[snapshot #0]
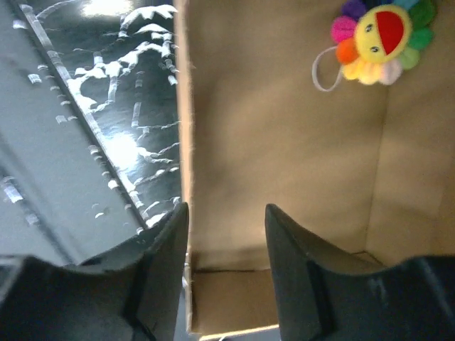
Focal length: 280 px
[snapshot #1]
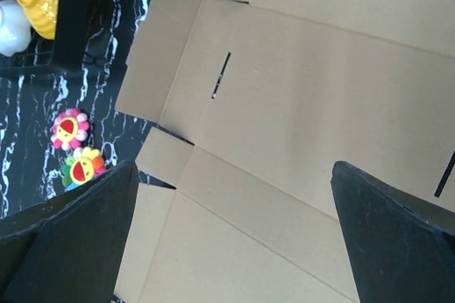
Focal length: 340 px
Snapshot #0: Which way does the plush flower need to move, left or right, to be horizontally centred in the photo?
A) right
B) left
B
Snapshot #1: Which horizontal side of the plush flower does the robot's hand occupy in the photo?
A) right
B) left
A
